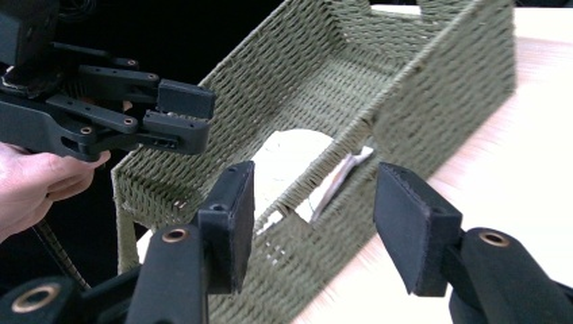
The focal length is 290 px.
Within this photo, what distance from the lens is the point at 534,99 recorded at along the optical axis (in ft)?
0.874

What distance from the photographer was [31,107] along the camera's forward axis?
157 mm

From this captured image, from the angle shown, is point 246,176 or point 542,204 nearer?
point 246,176

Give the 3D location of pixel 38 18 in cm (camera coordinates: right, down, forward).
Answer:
(-14.6, -8.6, 17.2)

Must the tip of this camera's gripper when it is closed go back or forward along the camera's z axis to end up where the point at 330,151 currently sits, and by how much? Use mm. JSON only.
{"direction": "forward", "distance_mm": 88}

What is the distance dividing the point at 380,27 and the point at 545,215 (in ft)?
0.886

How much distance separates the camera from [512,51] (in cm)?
24.9

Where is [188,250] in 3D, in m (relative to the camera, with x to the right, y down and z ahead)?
(-0.021, 0.019, 0.064)

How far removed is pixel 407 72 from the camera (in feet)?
0.663

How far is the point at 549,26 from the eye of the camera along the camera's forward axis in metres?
0.299

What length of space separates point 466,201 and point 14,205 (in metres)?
0.344

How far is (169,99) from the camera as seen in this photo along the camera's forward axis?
220 millimetres

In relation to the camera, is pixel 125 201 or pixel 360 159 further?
pixel 125 201

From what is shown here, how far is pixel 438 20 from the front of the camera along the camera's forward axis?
286 mm

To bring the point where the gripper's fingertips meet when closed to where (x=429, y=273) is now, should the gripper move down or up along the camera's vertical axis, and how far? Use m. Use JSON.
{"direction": "down", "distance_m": 0.020}

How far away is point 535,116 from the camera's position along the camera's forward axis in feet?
0.845

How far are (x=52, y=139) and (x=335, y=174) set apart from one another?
0.762ft

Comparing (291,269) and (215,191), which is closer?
(215,191)

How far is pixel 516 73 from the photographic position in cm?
28.9

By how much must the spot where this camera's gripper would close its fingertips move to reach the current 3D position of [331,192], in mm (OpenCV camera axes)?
(39, 22, 191)

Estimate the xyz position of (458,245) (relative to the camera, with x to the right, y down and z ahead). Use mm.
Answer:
(42, 20, 71)

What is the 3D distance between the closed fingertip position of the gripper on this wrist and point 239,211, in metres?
0.042

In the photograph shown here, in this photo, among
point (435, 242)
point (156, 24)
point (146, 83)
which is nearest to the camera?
point (435, 242)

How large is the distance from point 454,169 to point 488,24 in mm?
121

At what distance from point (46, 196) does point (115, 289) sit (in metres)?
0.210

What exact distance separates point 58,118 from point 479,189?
30.7cm

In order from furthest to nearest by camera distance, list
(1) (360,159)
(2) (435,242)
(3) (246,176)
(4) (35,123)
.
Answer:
(1) (360,159) → (4) (35,123) → (3) (246,176) → (2) (435,242)
